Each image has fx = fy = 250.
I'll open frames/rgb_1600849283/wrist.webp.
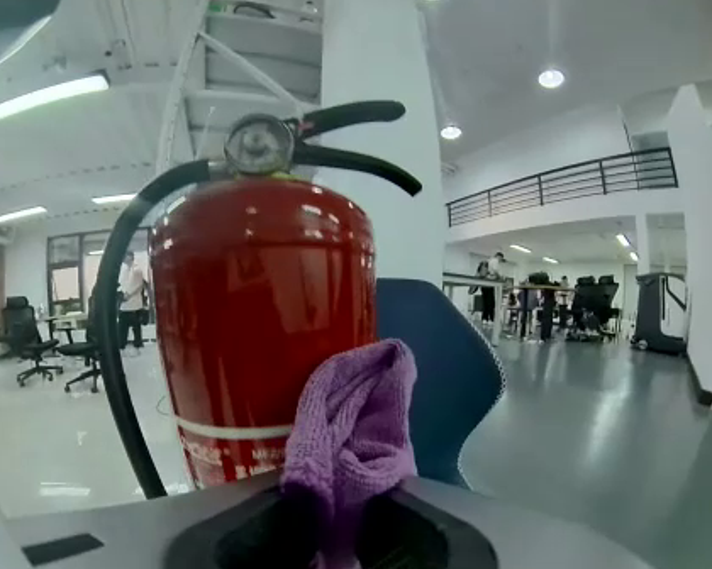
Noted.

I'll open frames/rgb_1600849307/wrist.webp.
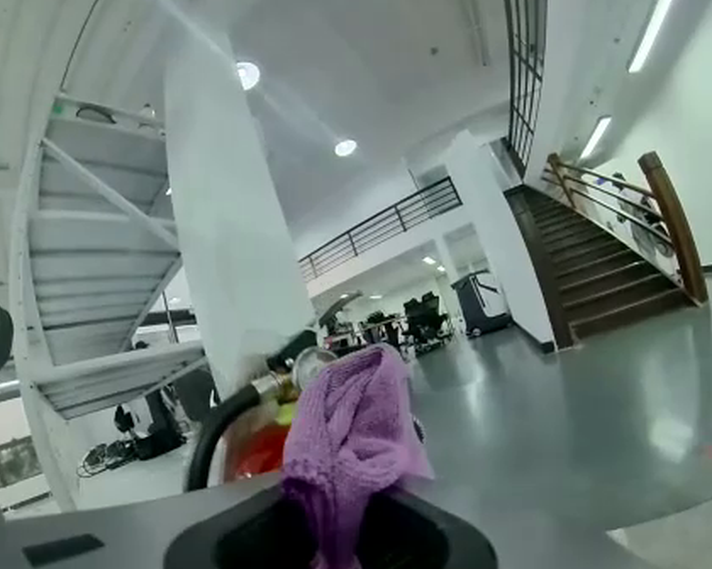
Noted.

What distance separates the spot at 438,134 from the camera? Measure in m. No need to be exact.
6.1 metres.

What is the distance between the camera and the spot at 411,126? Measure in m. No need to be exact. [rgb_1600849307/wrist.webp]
5.9 metres from the camera.

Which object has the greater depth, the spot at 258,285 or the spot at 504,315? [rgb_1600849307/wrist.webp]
The spot at 504,315 is the more distant one.

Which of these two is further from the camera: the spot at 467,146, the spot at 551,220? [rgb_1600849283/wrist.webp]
The spot at 467,146, it's more distant.

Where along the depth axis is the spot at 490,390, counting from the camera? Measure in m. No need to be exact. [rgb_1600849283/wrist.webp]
It's roughly 0.4 metres from the lens.

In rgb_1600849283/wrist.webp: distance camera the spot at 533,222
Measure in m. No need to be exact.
Approximately 5.1 metres.

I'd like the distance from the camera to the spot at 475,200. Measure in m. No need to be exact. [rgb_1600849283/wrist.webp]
Looks like 6.3 metres.

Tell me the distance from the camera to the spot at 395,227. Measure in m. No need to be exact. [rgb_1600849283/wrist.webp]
0.6 metres or so.

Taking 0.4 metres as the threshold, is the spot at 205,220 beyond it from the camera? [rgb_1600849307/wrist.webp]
Yes.

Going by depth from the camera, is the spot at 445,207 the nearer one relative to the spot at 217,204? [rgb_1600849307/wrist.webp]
No.

